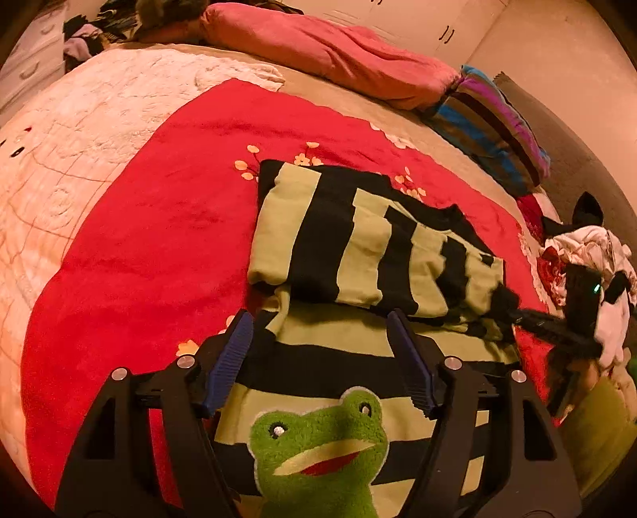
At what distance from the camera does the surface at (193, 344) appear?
The camera is 5.8 in from the surface at (193, 344).
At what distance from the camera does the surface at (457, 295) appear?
The camera is 9.7 in from the surface at (457, 295).
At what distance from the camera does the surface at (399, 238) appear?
The camera is 9.0 in from the surface at (399, 238).
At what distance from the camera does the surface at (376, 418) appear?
The camera is 6.2 in from the surface at (376, 418).
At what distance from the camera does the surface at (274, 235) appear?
The camera is 7.6 in from the surface at (274, 235).
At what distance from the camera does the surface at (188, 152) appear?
The camera is 9.4 in from the surface at (188, 152).
